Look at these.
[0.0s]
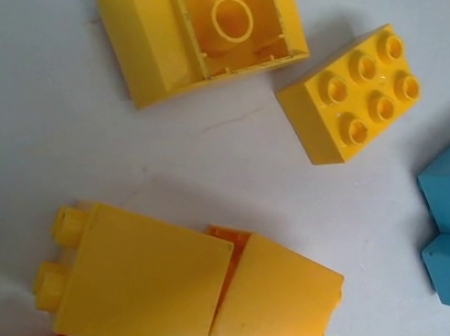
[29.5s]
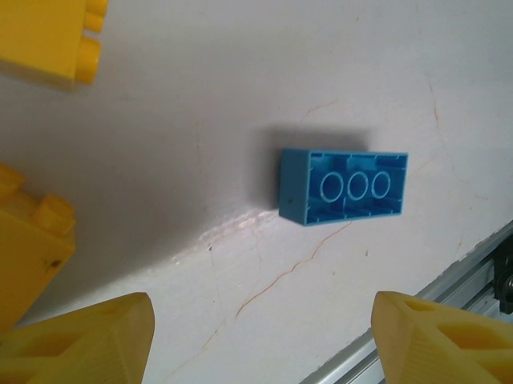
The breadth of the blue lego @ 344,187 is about 3 cm.
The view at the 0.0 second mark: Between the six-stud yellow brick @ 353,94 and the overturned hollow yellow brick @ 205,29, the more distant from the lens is the six-stud yellow brick.
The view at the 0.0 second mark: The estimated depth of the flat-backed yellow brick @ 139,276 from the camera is 11 cm.
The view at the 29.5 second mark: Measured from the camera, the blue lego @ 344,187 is 14 cm away.
